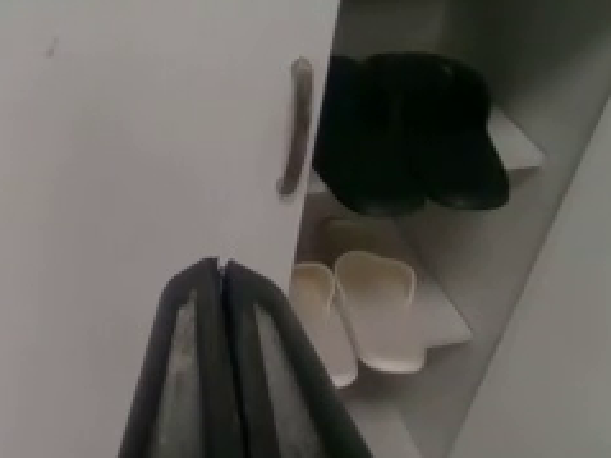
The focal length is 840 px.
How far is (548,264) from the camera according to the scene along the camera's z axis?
795 millimetres

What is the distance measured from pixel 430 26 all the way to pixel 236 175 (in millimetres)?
442

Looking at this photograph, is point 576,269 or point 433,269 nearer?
point 576,269

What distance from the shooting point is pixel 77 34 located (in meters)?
0.477

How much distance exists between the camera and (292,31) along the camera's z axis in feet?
1.741

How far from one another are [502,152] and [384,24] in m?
0.213

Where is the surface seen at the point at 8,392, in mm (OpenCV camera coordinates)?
(-233, 128, 627)

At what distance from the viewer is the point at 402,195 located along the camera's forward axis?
71.5cm

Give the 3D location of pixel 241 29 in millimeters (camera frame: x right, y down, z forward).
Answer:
(-40, -117, 516)

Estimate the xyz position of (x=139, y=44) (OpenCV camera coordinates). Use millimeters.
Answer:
(-98, -107, 495)

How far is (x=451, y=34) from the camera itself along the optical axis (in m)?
0.934

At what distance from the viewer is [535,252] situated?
2.719ft

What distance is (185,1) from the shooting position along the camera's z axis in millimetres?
492

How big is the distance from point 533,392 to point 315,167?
324mm

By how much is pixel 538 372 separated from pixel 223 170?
0.421 meters

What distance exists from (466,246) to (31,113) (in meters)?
0.556

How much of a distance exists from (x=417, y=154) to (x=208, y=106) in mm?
265

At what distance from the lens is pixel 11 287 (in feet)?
1.857

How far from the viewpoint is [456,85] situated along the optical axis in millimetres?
813
